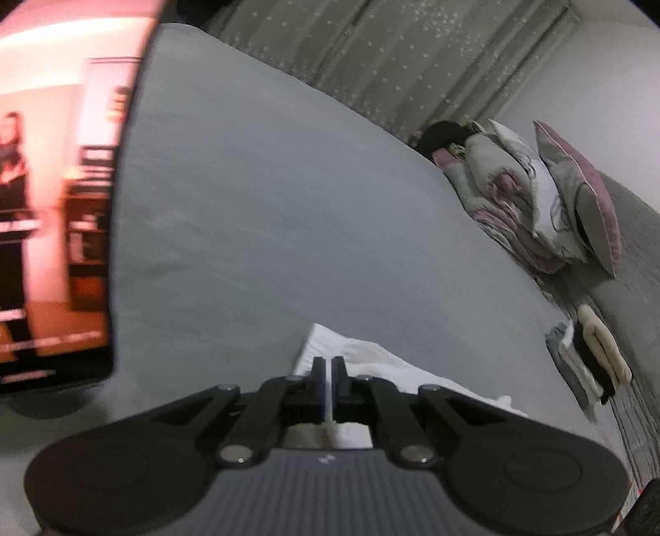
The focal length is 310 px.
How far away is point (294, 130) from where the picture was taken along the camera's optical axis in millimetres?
526

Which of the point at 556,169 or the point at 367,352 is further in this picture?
the point at 556,169

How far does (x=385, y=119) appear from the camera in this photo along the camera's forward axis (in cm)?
217.1

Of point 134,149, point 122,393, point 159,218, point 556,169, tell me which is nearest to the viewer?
point 122,393

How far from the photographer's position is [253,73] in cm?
76.9

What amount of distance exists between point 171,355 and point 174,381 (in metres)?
0.015

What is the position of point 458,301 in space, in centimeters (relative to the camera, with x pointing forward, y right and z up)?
(39.2, 17.4, -4.3)

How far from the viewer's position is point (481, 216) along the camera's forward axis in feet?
3.229

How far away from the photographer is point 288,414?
0.293 feet

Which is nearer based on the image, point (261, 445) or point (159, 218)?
point (261, 445)

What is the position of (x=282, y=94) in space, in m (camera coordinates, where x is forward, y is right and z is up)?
(0.723, -0.125, 0.464)

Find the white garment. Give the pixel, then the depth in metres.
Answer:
(396,371), 0.209 metres

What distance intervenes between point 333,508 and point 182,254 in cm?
18.1

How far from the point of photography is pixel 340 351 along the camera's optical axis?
20.2 centimetres

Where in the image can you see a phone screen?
(48,197)

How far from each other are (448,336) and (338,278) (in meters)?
0.144

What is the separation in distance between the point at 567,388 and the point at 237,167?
2.380 ft

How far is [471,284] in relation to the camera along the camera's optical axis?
1.568 ft

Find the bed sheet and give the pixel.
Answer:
(268, 205)

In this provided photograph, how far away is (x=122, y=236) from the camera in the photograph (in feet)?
0.545
